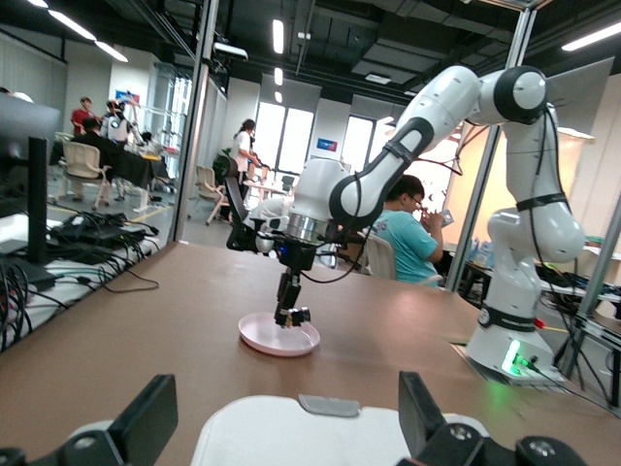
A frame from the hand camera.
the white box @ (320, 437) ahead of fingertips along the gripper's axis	16.1 cm.
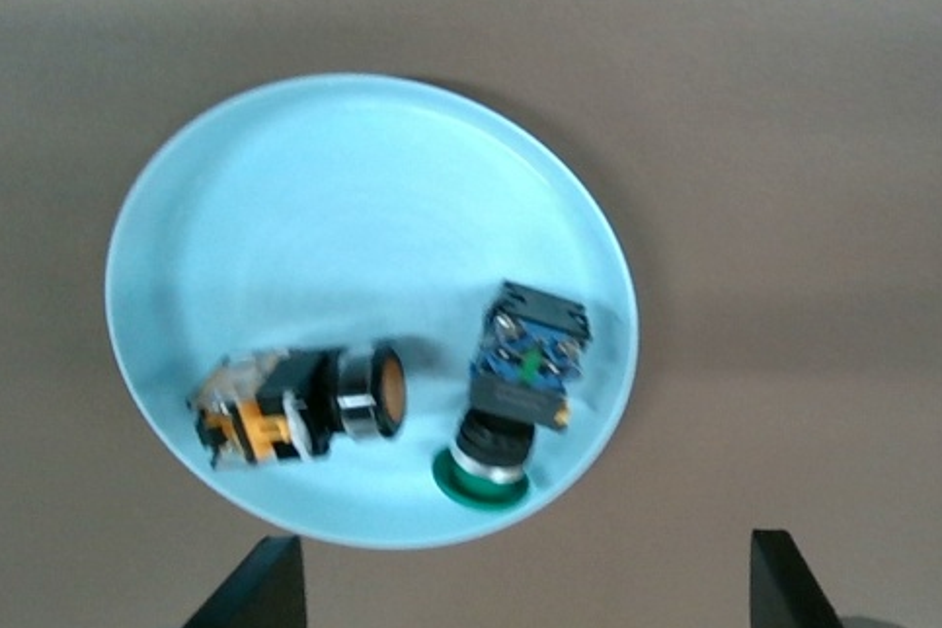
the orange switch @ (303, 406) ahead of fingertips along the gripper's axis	8.9 cm.
